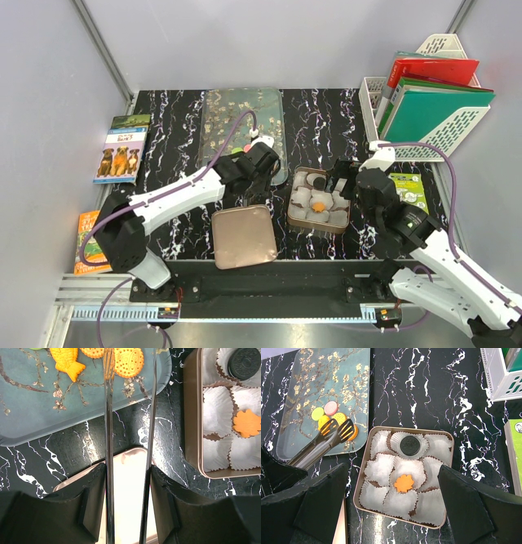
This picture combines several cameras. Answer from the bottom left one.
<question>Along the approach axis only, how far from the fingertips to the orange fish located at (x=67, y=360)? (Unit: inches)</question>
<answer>Roughly 5.9 in.</answer>
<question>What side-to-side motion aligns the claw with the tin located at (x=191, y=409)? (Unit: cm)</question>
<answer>8.7 cm to the right, more or less.</answer>
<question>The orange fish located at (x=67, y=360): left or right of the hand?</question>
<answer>I'd say left.</answer>
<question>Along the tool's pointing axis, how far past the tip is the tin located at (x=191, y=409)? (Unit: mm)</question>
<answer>About 108 mm along the axis.</answer>
